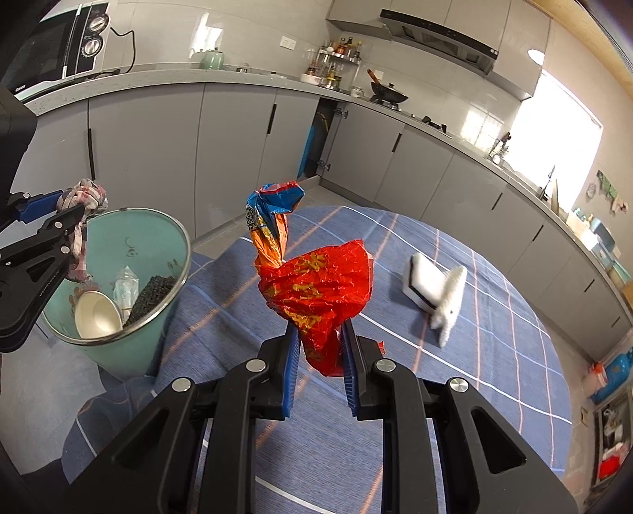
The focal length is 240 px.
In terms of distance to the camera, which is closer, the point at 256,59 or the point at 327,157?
the point at 256,59

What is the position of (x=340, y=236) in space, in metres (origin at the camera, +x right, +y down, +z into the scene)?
(0.032, -0.032, 0.328)

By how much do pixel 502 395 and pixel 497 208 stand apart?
5.233 ft

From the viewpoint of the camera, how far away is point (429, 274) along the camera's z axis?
0.268m

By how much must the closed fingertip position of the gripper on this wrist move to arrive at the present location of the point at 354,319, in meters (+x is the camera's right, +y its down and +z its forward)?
(0.036, 0.023, 0.108)

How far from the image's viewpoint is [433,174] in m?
1.456

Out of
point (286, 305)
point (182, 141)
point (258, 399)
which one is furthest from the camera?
point (182, 141)

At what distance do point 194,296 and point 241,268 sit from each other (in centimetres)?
5.8

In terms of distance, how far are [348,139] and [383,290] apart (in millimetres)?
1622

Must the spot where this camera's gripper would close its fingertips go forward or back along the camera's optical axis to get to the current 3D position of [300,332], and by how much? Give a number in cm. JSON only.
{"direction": "back", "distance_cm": 2.6}

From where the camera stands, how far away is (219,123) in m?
0.732

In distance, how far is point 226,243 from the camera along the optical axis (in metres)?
1.122

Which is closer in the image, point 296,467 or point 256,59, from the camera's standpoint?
point 296,467

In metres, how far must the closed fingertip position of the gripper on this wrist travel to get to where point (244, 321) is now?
0.087

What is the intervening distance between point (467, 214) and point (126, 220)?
1797 millimetres

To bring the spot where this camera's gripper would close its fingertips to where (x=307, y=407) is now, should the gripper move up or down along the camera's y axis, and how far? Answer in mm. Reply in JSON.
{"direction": "down", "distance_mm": 70}

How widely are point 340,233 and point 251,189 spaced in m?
0.954

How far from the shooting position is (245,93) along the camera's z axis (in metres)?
0.732

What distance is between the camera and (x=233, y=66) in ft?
3.456

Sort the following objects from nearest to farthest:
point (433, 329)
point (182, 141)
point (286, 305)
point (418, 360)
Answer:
point (286, 305) < point (418, 360) < point (433, 329) < point (182, 141)

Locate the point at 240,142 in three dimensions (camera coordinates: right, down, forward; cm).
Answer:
(-31.4, -48.4, 89.4)

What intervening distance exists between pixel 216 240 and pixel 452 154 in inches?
59.63

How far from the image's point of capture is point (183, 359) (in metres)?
0.143

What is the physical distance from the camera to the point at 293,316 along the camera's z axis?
0.351 ft

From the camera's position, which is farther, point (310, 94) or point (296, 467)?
point (310, 94)

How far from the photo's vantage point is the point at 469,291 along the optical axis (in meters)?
0.336

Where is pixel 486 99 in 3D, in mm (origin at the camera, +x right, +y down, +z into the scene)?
(1427, -1354, 1334)
